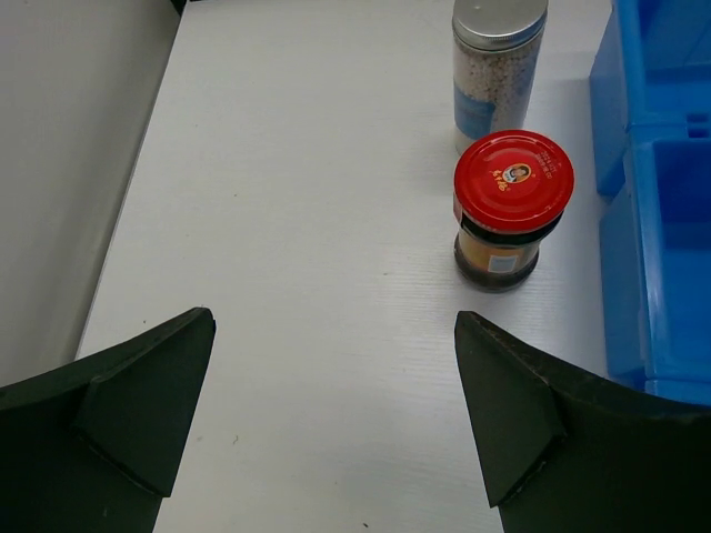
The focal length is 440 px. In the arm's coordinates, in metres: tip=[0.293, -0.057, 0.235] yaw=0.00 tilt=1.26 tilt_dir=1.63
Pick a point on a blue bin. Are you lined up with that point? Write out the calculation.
Blue bin: pixel (646, 260)
Where the gripper would land if lowered straight down: (393, 389)
Error right in the picture ≈ 0.153 m
Error up in the picture ≈ 0.055 m
Picture right, in the arm's axes = (cos(yaw), sin(yaw)) = (cos(0.00), sin(0.00)) = (1.000, 0.000)
Picture up, in the arm's axes = (-sin(yaw), cos(yaw)) = (0.000, 1.000)
Move = error right · picture right + error up · picture up = 0.153 · (1.000, 0.000) + 0.055 · (0.000, 1.000) = (0.153, 0.055) m
New position = tip + move = (0.293, -0.057) + (0.153, 0.055) = (0.446, -0.002) m
Distance to move = √(0.153² + 0.055²) = 0.163 m
Lined up (within 0.02 m)? 0.163 ≥ 0.02, so no
